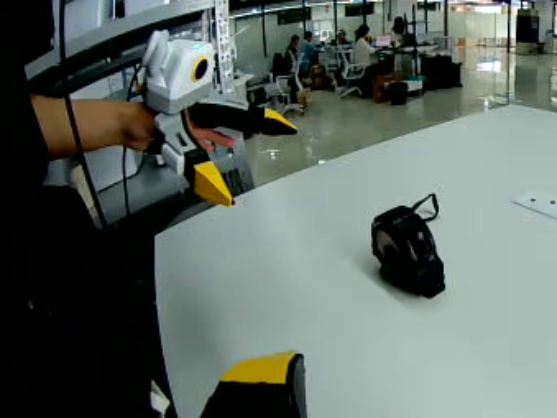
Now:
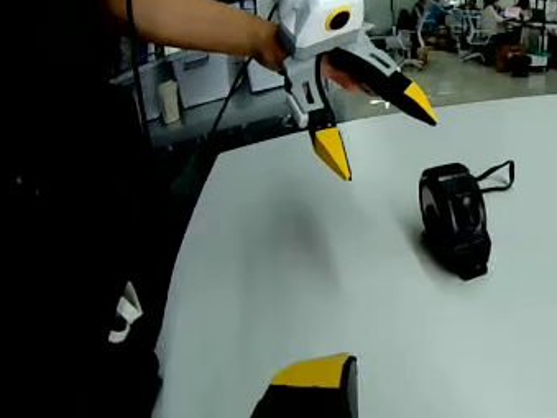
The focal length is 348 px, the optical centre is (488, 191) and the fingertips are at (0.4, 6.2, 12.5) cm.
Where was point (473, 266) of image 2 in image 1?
[434, 285]
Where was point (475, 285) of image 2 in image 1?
[437, 302]
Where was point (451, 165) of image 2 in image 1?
[395, 209]
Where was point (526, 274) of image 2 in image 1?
[473, 285]
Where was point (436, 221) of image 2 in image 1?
[396, 256]
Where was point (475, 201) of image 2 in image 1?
[426, 234]
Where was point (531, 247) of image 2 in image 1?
[468, 263]
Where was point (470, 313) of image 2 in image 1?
[434, 329]
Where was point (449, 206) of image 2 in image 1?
[407, 242]
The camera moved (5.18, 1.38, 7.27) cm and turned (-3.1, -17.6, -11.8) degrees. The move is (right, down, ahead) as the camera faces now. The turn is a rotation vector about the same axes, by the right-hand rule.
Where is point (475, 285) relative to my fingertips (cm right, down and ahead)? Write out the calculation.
Same point in image 1: (437, 302)
Lens distortion: small
Corrected for the turn = (437, 302) rotated by (3.1, 17.6, 11.8) degrees = (525, 279)
Shift in x = 525 - 475 = 50 px
Pixels from centre = 525 - 488 = 37 px
Depth = (focal length * move right - pixels from centre * move ahead) / shift = (348 * 5.18 - 37 * 7.27) / 50 = (1802.64 - 268.99) / 50 = 1533.65 / 50 = 30.7 cm
Right of the camera = (x - centre x) * depth / focal length = (475 - 488) * 30.7 / 348 = -1.1 cm
Down from the camera = (y - centre y) * depth / focal length = (285 - 191) * 30.7 / 348 = 8.3 cm
From the fingertips = (right, down, depth) - fingertips = (-1.1, 8.3, 30.7) - (0.4, 6.2, 12.5) = (-1.5, 2.1, 18.2) cm
Would closing now pinch that exact spot? no
